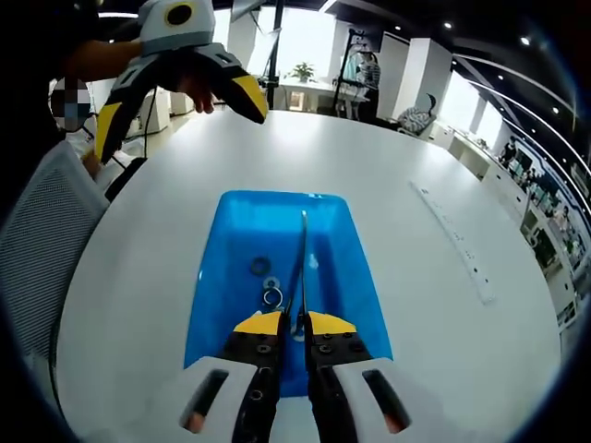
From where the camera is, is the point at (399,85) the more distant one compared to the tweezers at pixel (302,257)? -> Yes.
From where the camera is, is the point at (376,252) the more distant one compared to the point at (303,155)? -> No.
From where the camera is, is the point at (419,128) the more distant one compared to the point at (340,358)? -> Yes.
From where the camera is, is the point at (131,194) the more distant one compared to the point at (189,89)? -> Yes.
